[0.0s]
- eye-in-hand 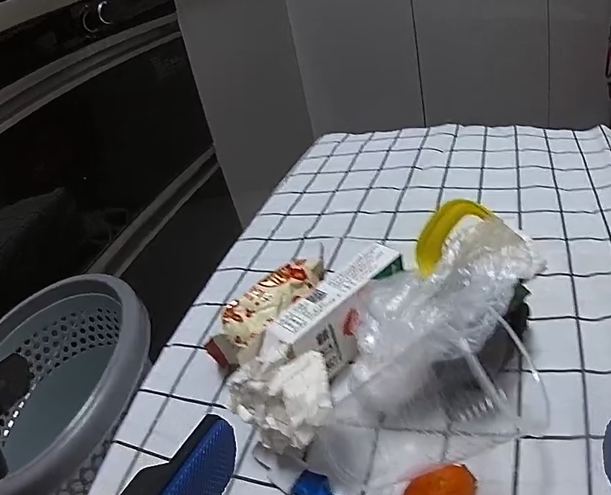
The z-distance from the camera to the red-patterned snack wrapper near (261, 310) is 32.1 cm.
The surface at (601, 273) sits 29.1 cm from the camera.
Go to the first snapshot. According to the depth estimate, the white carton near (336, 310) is 26.8 cm from the camera.
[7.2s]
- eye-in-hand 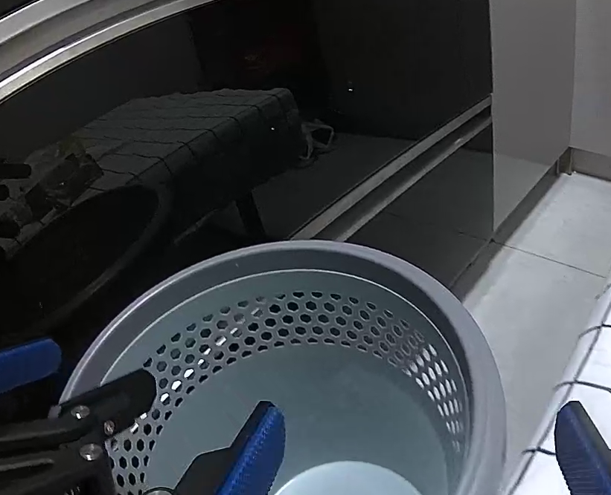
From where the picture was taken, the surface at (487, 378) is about 19.7 cm away.
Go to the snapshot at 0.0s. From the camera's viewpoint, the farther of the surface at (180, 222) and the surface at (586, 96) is the surface at (586, 96).
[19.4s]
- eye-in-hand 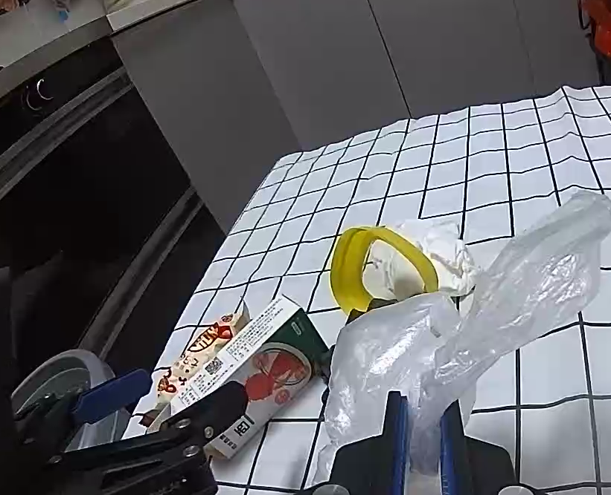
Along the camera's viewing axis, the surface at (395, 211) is 40.9 cm out.
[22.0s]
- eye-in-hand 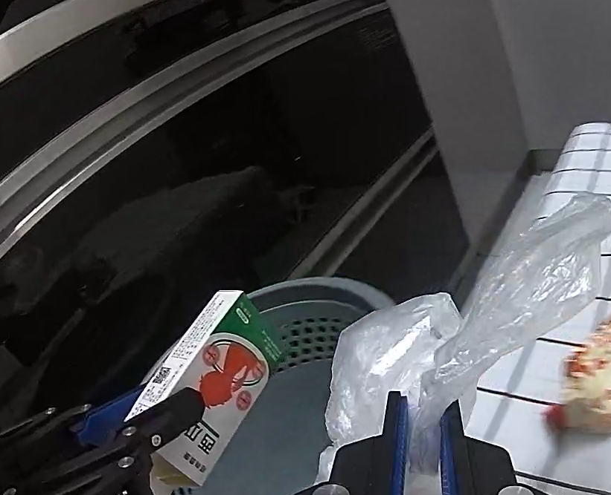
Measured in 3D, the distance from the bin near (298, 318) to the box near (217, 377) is 19.5 cm.
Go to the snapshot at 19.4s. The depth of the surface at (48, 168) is 64.6 cm.
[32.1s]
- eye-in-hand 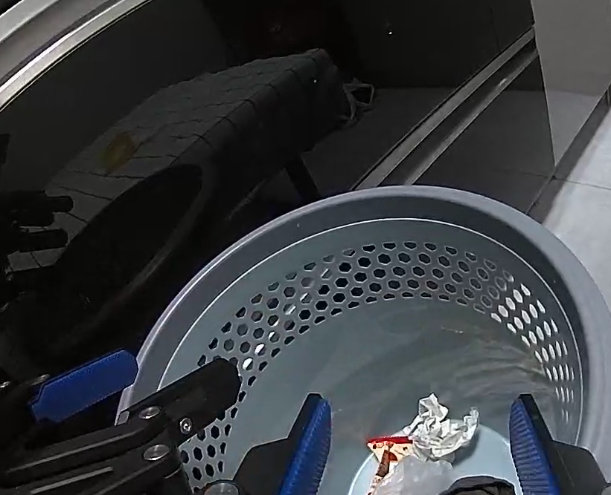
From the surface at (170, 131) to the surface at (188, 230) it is 7.8 cm.
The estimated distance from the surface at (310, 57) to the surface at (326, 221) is 16.2 cm.
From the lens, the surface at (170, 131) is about 31.4 cm away.
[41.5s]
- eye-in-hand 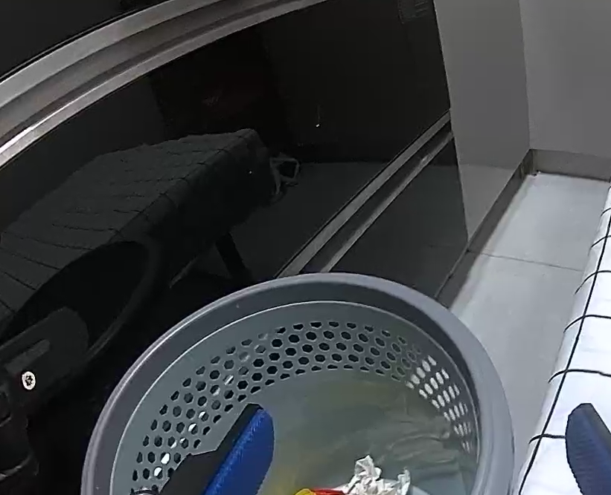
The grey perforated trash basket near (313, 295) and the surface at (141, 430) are 16.6 cm apart.
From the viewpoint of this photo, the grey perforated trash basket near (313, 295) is 34.0 cm away.
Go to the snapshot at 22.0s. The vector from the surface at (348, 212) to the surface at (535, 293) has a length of 55.1 cm.
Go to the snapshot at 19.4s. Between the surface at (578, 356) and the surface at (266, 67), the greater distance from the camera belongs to the surface at (266, 67).
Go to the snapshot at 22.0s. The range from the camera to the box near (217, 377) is 23.8 cm.
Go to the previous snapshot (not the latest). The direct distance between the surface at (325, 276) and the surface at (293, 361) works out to 7.5 cm.
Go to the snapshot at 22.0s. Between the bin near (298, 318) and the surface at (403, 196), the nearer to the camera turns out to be the bin near (298, 318).
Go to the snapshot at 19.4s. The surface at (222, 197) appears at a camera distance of 104.1 cm.
